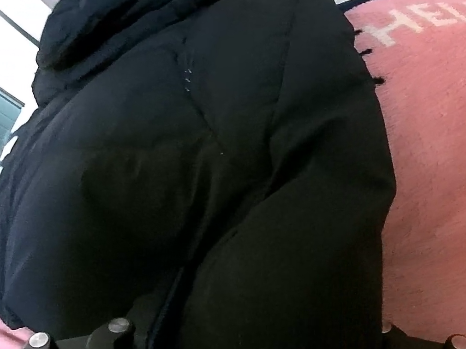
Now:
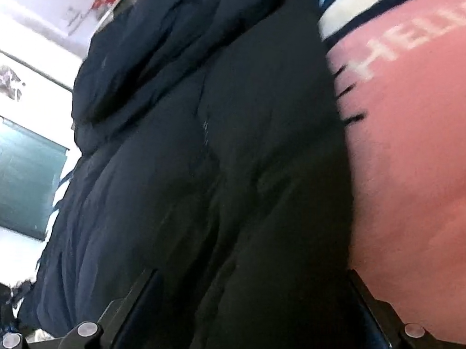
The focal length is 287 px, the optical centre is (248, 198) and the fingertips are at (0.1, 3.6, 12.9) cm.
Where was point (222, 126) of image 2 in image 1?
[209, 75]
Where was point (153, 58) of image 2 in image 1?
[137, 3]
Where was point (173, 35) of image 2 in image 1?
out of view
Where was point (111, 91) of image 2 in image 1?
[84, 33]
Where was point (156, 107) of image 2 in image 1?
[129, 54]
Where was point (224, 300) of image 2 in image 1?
[226, 283]
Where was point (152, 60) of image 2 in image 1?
[135, 5]
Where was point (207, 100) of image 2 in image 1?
[191, 48]
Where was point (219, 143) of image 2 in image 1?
[206, 92]
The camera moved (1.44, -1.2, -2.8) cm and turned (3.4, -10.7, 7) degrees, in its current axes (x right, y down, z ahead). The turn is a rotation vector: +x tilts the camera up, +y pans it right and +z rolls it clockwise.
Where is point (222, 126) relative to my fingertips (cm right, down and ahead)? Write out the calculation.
Same point in image 1: (209, 75)
Lens distortion: too large to triangulate
Estimated depth ≈ 17.6 cm
Right of the camera ≈ -1.6 cm
Down from the camera ≈ -4.6 cm
From the fingertips = (right, down, depth) - fingertips = (-1.6, -4.6, 17.6) - (0.1, 3.6, 12.9) = (-1.7, -8.2, 4.7) cm
Is that point where the fingertips would close? no
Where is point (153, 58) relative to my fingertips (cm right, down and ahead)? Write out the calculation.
Same point in image 1: (137, 3)
Lens distortion: too large to triangulate
Estimated depth ≈ 25.1 cm
Right of the camera ≈ -9.4 cm
Down from the camera ≈ -14.0 cm
From the fingertips = (right, down, depth) - fingertips = (-9.4, -14.0, 25.1) - (0.1, 3.6, 12.9) = (-9.5, -17.6, 12.2) cm
Is that point where the fingertips would close? no
